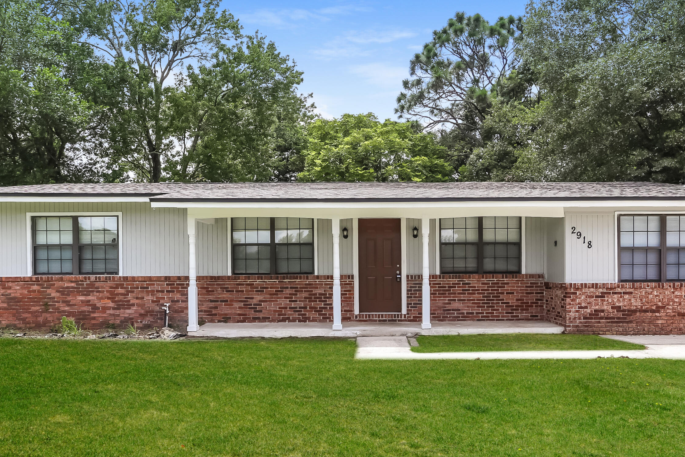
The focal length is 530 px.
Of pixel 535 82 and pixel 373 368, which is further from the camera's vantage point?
pixel 535 82

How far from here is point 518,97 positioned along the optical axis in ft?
102

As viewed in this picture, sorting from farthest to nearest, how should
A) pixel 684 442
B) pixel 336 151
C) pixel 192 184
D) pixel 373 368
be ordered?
pixel 336 151 → pixel 192 184 → pixel 373 368 → pixel 684 442

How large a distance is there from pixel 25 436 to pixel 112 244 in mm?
7354

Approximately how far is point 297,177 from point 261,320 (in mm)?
18558

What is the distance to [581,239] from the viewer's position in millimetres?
10322

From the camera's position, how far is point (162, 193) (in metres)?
11.1

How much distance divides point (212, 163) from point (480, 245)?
633 inches

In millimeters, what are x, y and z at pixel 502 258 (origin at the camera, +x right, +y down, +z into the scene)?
(3505, 653, 11448)

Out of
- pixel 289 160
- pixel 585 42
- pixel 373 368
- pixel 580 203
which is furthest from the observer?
pixel 289 160

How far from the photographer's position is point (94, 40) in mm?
25734

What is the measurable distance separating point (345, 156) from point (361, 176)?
1.26 m

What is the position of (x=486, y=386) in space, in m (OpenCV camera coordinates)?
(1.68, 1.85, 6.04)

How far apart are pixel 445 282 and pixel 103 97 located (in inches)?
761

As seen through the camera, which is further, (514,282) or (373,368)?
(514,282)

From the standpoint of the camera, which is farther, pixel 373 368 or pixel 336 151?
pixel 336 151

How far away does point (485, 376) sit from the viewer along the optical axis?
257 inches

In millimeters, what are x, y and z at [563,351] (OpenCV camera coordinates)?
(3517, 1951, 8179)

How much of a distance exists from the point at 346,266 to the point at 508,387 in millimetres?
5923

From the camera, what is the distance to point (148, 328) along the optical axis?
435 inches

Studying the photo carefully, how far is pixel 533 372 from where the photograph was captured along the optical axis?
670 cm

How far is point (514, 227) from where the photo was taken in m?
11.4

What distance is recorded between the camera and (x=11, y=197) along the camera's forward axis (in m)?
10.8
